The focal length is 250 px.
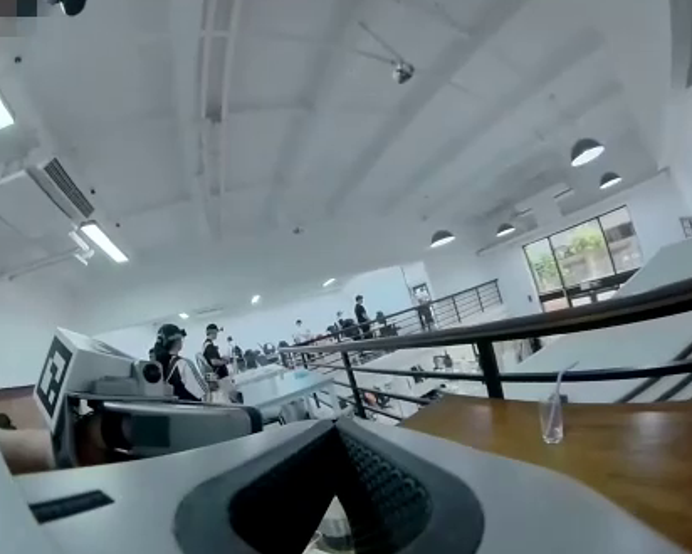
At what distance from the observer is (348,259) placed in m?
6.04

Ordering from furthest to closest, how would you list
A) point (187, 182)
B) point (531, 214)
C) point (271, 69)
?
point (531, 214), point (187, 182), point (271, 69)

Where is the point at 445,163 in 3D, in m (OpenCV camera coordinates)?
(2.091, -2.387, 4.926)

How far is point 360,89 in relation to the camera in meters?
2.81

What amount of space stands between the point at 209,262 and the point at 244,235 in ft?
3.10

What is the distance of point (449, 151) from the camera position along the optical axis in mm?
4652

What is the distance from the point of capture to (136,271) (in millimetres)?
4215

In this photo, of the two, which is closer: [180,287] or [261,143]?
[261,143]

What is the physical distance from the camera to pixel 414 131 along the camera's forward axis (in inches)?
152.57

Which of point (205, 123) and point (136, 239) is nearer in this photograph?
point (205, 123)

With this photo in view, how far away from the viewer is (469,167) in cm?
516.5

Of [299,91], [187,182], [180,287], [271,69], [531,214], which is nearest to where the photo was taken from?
[271,69]

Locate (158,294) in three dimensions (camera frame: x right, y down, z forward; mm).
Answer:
(-3865, 314, 4452)

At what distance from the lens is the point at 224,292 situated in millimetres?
5068

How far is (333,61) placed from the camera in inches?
89.65

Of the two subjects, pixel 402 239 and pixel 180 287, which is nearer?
pixel 180 287

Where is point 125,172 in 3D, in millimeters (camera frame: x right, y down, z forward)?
(-2655, -1335, 2349)

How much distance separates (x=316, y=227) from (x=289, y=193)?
1.34 m

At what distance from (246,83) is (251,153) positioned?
1156 millimetres

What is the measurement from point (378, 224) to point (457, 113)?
3.18 m

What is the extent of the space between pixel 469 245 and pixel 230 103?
21.934 feet

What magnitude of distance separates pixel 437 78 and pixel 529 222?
5.32 metres

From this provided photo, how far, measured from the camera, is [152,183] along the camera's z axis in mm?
2752
